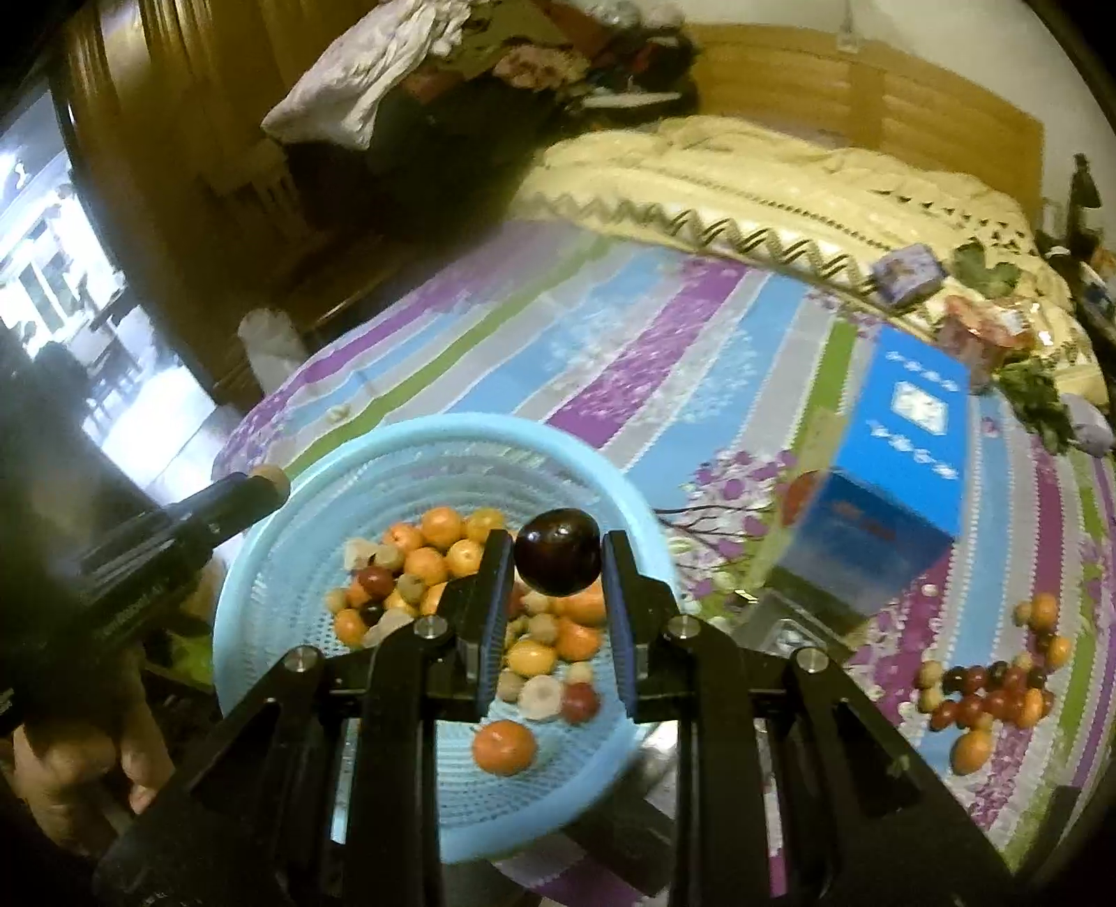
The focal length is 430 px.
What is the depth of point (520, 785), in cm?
22.1
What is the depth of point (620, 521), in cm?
29.2
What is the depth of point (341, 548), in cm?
37.4
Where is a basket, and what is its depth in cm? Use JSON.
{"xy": [280, 559], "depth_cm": 31.8}
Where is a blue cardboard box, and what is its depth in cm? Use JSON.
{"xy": [893, 475], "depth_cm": 16.2}
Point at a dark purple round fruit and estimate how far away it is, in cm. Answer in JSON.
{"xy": [556, 560], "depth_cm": 11.6}
